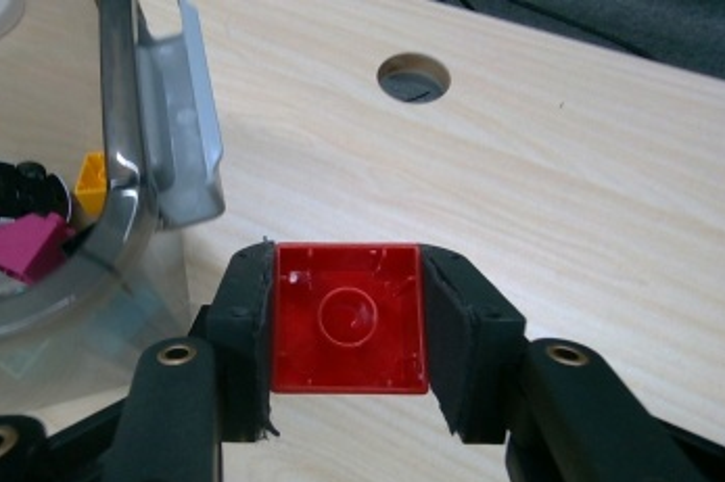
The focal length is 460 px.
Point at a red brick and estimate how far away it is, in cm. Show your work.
Location: (345, 314)
Opposite edges: (349, 245), (349, 393)
Size in pixels = 393 - 245 = 148 px
True size ≈ 3.0 cm
Distance = focal length * true size / size in pixels = 460 * 3.0 / 148 = 9.3 cm
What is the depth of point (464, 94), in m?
0.303
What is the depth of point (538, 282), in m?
0.239
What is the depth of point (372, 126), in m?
0.293
